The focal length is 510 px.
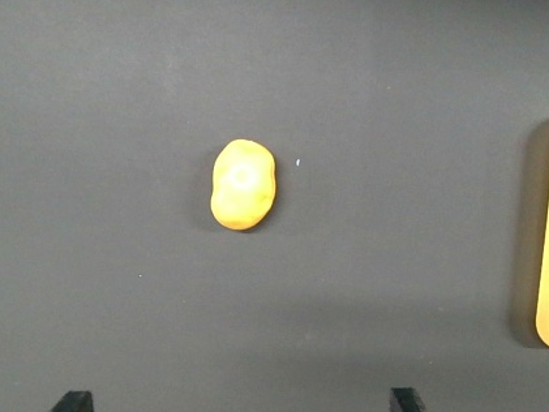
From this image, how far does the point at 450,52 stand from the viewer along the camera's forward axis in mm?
553

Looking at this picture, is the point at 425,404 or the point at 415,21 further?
the point at 425,404

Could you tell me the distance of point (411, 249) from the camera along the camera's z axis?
571 mm

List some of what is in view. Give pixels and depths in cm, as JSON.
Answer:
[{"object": "potato", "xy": [243, 184], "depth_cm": 51.0}]

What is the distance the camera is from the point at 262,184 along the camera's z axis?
1.686 feet

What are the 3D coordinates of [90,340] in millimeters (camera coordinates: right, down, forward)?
(-213, 157, 578)

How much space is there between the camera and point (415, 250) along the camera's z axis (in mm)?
571

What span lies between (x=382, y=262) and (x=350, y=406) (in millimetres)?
176

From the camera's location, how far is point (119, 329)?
0.577m

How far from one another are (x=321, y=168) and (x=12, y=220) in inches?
13.84

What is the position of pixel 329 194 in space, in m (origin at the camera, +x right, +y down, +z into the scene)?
(0.061, -0.012, 0.566)

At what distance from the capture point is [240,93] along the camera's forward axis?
0.556 metres

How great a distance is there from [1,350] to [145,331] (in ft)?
0.559

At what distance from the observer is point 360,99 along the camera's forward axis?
557 mm

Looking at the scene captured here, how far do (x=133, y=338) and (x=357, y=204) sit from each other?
300 millimetres

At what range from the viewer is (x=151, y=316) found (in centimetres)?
57.7

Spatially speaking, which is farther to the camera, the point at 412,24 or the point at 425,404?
the point at 425,404
